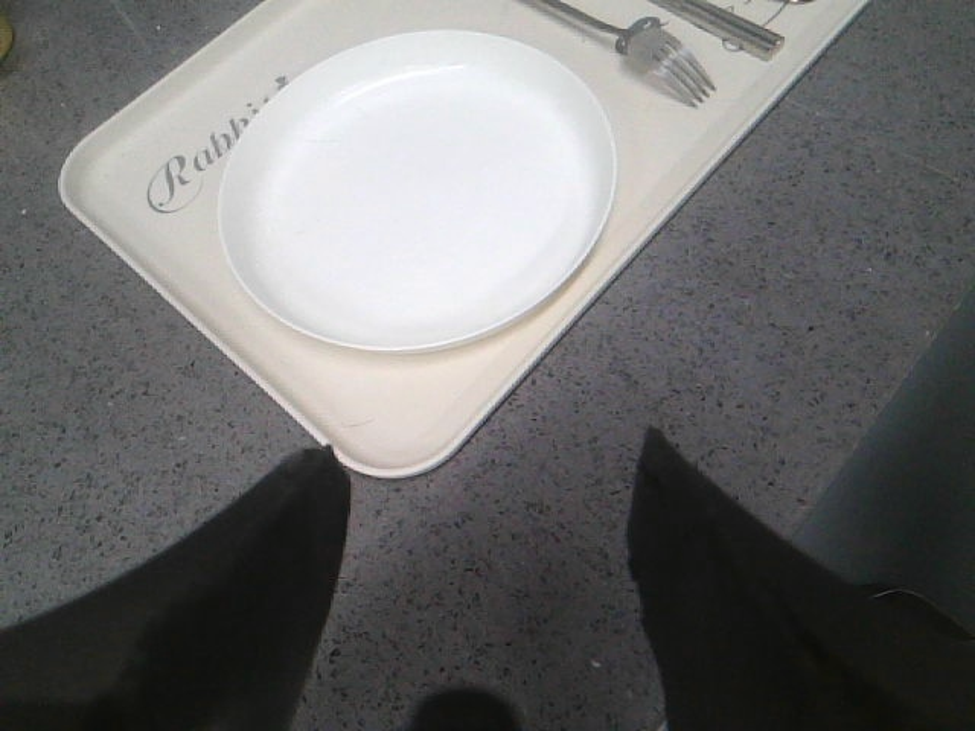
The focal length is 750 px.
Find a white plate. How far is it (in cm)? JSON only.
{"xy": [421, 186], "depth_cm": 36.3}
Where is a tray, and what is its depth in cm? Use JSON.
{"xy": [140, 178], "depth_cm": 39.0}
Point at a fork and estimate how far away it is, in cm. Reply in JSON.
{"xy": [648, 46], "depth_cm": 38.9}
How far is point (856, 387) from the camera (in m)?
0.293
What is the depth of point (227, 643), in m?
0.082
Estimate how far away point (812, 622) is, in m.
0.073
